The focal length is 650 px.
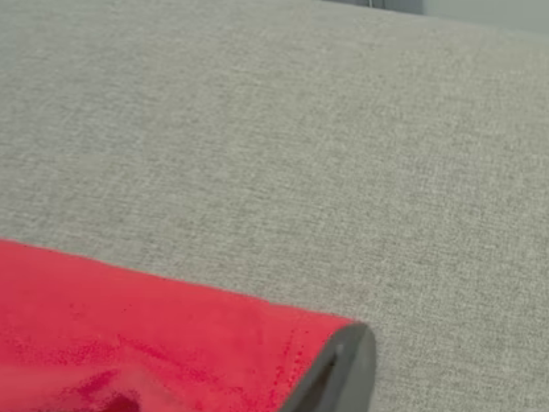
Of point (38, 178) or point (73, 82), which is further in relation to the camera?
point (73, 82)

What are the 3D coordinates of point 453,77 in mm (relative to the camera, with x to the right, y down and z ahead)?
(84, -63, 313)

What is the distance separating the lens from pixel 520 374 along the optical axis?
7.71 inches

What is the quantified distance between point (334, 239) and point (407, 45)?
14.1cm

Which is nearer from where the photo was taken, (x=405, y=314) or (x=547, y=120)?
(x=405, y=314)

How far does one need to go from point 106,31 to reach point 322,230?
7.00 inches

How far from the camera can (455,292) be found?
0.724 feet

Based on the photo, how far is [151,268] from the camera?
0.811ft

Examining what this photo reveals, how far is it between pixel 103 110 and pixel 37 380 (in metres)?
0.141

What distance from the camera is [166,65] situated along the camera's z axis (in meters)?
0.338

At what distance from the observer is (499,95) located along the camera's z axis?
0.298 metres

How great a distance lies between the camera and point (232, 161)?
0.280m

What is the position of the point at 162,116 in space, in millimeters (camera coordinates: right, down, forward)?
(-43, -36, 307)

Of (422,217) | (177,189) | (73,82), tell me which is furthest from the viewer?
(73,82)

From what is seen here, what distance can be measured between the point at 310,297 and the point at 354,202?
4.7 cm

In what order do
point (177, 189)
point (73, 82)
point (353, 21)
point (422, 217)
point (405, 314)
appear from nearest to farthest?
point (405, 314)
point (422, 217)
point (177, 189)
point (73, 82)
point (353, 21)

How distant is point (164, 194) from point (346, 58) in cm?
11.8

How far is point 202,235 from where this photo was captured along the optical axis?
0.836 feet

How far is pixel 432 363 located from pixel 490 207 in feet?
0.243

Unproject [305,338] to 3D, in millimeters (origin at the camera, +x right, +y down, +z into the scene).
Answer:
(9, 40, 203)

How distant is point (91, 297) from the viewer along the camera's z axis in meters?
0.220

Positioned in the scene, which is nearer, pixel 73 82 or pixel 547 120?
pixel 547 120

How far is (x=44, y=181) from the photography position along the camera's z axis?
0.286 metres
